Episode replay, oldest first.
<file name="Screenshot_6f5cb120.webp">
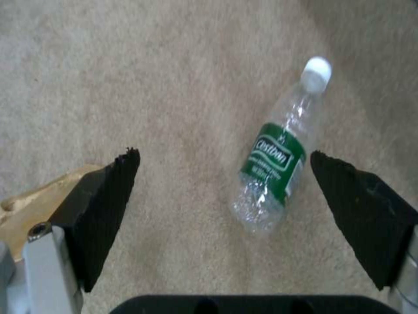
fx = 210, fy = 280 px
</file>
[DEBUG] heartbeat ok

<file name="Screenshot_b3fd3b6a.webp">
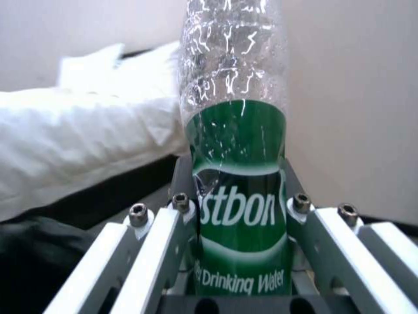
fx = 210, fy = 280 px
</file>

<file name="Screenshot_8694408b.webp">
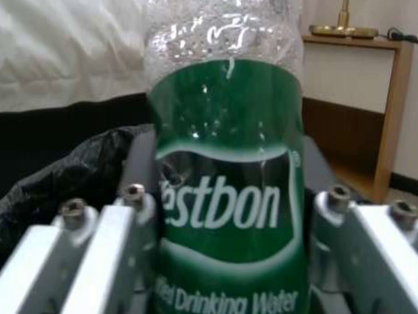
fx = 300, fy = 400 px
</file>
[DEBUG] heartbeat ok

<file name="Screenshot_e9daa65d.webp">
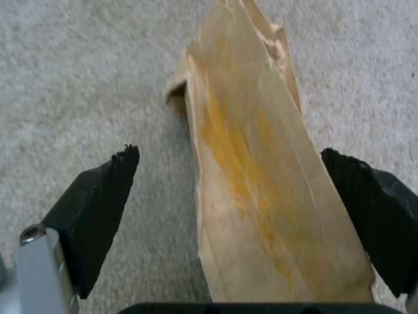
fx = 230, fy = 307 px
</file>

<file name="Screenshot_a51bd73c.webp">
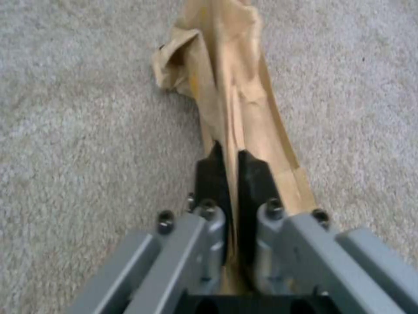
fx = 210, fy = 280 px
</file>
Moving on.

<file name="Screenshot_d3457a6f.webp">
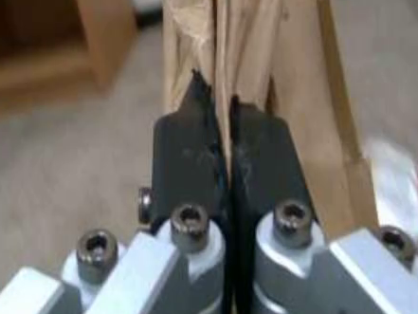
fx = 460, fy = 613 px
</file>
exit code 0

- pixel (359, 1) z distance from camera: 110 cm
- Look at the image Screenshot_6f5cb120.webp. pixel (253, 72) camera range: 32 cm
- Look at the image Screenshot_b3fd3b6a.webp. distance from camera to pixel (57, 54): 219 cm
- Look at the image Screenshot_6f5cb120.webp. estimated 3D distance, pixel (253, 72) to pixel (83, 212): 30 cm
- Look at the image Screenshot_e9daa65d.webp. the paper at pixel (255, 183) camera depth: 11 cm
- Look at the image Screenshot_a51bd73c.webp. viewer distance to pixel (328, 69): 23 cm
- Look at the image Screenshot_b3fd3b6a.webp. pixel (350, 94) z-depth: 113 cm
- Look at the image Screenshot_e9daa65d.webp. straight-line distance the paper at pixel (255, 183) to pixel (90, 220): 7 cm
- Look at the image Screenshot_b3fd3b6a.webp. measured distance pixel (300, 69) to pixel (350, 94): 28 cm
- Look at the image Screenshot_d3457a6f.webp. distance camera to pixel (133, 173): 79 cm
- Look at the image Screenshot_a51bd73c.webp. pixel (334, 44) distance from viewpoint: 25 cm
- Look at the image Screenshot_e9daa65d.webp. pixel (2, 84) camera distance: 15 cm
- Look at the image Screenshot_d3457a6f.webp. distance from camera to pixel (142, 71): 111 cm
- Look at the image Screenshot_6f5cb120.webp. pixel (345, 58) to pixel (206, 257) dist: 29 cm
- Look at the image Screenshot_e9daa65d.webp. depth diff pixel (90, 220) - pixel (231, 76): -4 cm
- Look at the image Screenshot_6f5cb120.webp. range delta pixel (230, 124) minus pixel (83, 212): 24 cm
